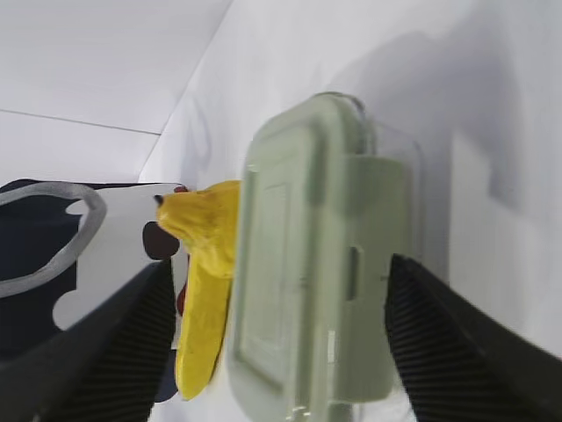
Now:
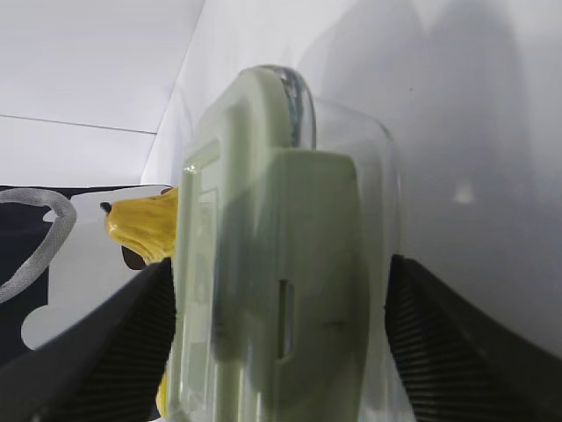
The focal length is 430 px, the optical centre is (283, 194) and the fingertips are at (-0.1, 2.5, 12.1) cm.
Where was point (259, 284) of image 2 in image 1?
[335, 250]
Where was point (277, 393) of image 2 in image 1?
[348, 325]
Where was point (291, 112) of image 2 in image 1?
[359, 129]
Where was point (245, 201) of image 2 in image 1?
[319, 193]
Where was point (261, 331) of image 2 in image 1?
[336, 282]
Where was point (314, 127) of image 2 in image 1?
[375, 140]
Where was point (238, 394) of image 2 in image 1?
[316, 327]
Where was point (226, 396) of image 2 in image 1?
[306, 330]
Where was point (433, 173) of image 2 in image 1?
[453, 177]
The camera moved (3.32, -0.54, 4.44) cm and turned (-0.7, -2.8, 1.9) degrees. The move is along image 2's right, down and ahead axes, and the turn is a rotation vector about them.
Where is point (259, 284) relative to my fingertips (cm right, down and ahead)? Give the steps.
Same point in image 1: (335, 250)
Lens distortion: small
Corrected for the turn = (335, 250) rotated by (0.7, 2.8, -1.9) degrees = (358, 243)
Shift in x = 358 - 259 = 99 px
Pixels from centre = 358 - 283 = 75 px
Depth = (focal length * move right - pixels from centre * move ahead) / shift = (430 * 3.32 - 75 * 4.44) / 99 = (1427.6 - 333) / 99 = 1094.6 / 99 = 11.1 cm
Right of the camera = (x - centre x) * depth / focal length = (259 - 283) * 11.1 / 430 = -0.6 cm
Down from the camera = (y - centre y) * depth / focal length = (284 - 194) * 11.1 / 430 = 2.3 cm
From the fingertips = (right, down, depth) - fingertips = (-0.6, 2.3, 11.1) - (-0.1, 2.5, 12.1) = (-0.5, -0.2, -1.0) cm
Between the fingers? yes
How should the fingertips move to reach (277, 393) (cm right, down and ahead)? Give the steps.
Same point in image 1: (348, 325)
Lens distortion: small
Corrected for the turn = (348, 325) rotated by (0.7, 2.8, -1.9) degrees = (374, 318)
Shift in x = 374 - 277 = 97 px
Pixels from centre = 374 - 283 = 91 px
Depth = (focal length * move right - pixels from centre * move ahead) / shift = (430 * 3.32 - 91 * 4.44) / 97 = (1427.6 - 404.04) / 97 = 1023.56 / 97 = 10.6 cm
Right of the camera = (x - centre x) * depth / focal length = (277 - 283) * 10.6 / 430 = -0.1 cm
Down from the camera = (y - centre y) * depth / focal length = (393 - 194) * 10.6 / 430 = 4.9 cm
From the fingertips = (right, down, depth) - fingertips = (-0.1, 4.9, 10.6) - (-0.1, 2.5, 12.1) = (0.0, 2.4, -1.5) cm
Between the fingers? maybe
